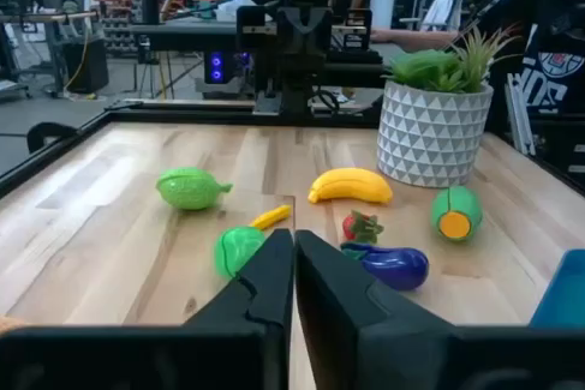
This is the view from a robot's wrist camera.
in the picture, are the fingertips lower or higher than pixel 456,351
higher
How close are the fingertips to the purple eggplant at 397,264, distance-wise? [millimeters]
249
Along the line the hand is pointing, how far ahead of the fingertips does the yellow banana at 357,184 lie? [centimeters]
34
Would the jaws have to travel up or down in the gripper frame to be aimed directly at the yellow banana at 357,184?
down
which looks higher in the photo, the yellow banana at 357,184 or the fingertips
the yellow banana at 357,184
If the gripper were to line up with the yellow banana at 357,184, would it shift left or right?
right
